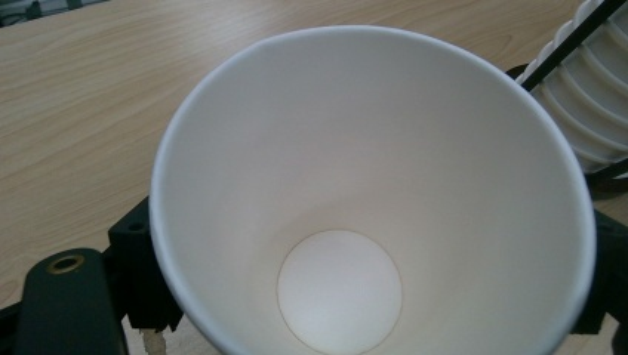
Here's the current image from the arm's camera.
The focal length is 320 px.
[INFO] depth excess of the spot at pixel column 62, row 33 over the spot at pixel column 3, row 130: 4.3 centimeters
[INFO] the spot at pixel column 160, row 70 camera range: 22.0 centimeters
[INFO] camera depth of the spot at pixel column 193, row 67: 22.3 centimeters
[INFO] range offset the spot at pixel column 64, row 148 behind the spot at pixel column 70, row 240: 2.5 centimeters
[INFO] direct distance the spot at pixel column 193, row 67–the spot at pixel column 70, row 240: 13.1 centimeters
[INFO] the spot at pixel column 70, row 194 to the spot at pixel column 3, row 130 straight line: 6.4 centimeters
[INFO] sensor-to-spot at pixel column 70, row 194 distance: 17.1 centimeters
